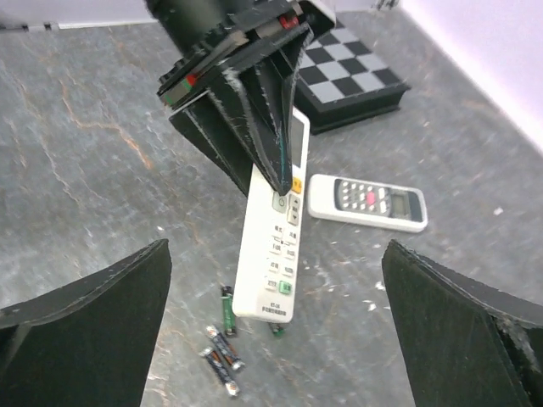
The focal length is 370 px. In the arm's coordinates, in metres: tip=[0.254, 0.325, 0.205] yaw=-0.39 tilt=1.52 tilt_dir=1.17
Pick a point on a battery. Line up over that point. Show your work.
Battery: at (226, 349)
Going straight down, the gripper lands at: (256, 306)
Gap right in the image: about -0.012 m
Gap up in the image: about 0.006 m (as if seen from straight overhead; perspective puts the point's pixel below the landing spot)
Image right, in the arm's axes = (cos(yaw), sin(yaw)) = (cos(-0.39), sin(-0.39)) = (0.925, -0.380)
Image up, in the arm's axes = (-sin(yaw), cos(yaw)) = (0.380, 0.925)
Move = gap right * image right + gap up * image up = -0.012 * (0.925, -0.380) + 0.006 * (0.380, 0.925) = (-0.009, 0.010) m
Goal = tip + move = (0.254, 0.325) + (-0.009, 0.010) = (0.245, 0.335) m
Distance to move = sqrt((-0.009)^2 + 0.010^2) = 0.013 m
Lined up to begin with (within 0.02 m)? 0.013 < 0.02, so yes
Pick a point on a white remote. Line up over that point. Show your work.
White remote: at (263, 297)
Going straight down, the gripper lands at: (256, 306)
Gap right in the image: about 0.003 m
Gap up in the image: about 0.006 m
Image right, in the arm's axes = (cos(yaw), sin(yaw)) = (cos(-0.39), sin(-0.39)) = (0.925, -0.380)
Image up, in the arm's axes = (-sin(yaw), cos(yaw)) = (0.380, 0.925)
Move = gap right * image right + gap up * image up = 0.003 * (0.925, -0.380) + 0.006 * (0.380, 0.925) = (0.005, 0.004) m
Goal = tip + move = (0.254, 0.325) + (0.005, 0.004) = (0.259, 0.329) m
Distance to move = sqrt(0.005^2 + 0.004^2) = 0.006 m
Lined up to begin with (within 0.02 m)? 0.006 < 0.02, so yes
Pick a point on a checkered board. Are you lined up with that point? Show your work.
Checkered board: at (350, 88)
Going straight down, the gripper lands at: (256, 306)
Gap right in the image: about 0.121 m
Gap up in the image: about 0.335 m
Image right, in the arm's axes = (cos(yaw), sin(yaw)) = (cos(-0.39), sin(-0.39)) = (0.925, -0.380)
Image up, in the arm's axes = (-sin(yaw), cos(yaw)) = (0.380, 0.925)
Move = gap right * image right + gap up * image up = 0.121 * (0.925, -0.380) + 0.335 * (0.380, 0.925) = (0.239, 0.264) m
Goal = tip + move = (0.254, 0.325) + (0.239, 0.264) = (0.493, 0.589) m
Distance to move = sqrt(0.239^2 + 0.264^2) = 0.356 m
Lined up (within 0.02 m)? 0.356 >= 0.02, so no
